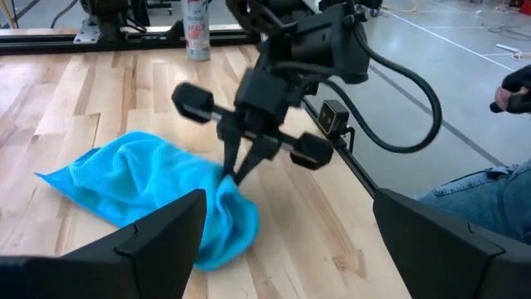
Q1. How far does the hand have to reach forward to get level with the soft pale blue cloth located at column 131, row 175? [millimeters] Answer in a sentence.
A1. Along the gripper's pointing direction, the soft pale blue cloth located at column 131, row 175 lies ahead of the fingertips by 200 millimetres.

Q2. Measure the sideways offset of the soft pale blue cloth located at column 131, row 175 from the jaws. [millimeters] Answer in a sentence.
A2. The left-right offset of the soft pale blue cloth located at column 131, row 175 with respect to the end effector is 177 millimetres left.

